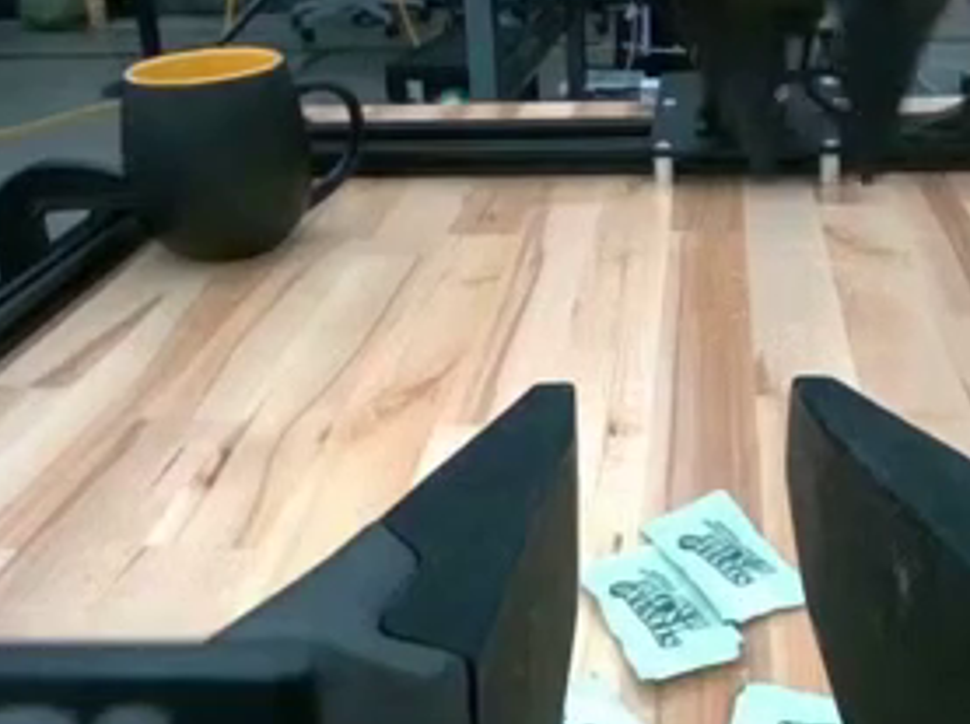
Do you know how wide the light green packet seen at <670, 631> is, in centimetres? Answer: I'd put it at 3.0 cm.
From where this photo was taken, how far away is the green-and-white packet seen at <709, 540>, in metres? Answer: About 0.386 m.
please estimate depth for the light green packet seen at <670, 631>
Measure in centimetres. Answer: It's about 34.5 cm away.
